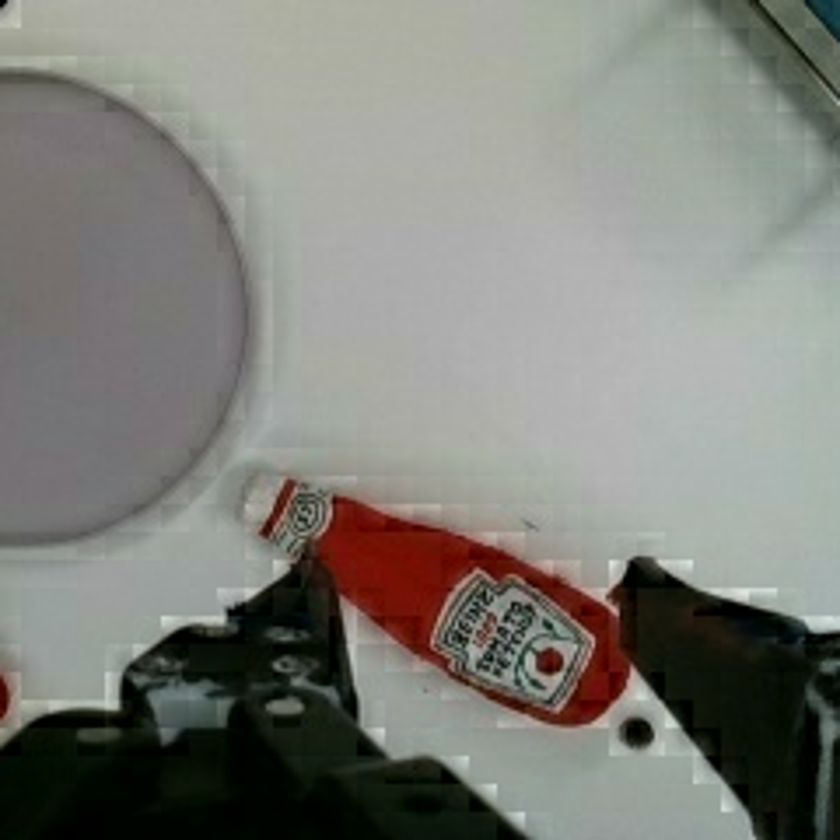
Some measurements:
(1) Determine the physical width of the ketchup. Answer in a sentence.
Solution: In reality, the ketchup is 6.0 centimeters wide.
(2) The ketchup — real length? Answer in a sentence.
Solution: Judging from the image, the ketchup is about 21.2 centimeters long.
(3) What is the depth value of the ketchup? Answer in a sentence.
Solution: The distance between the lens and the ketchup is 54.5 centimeters.
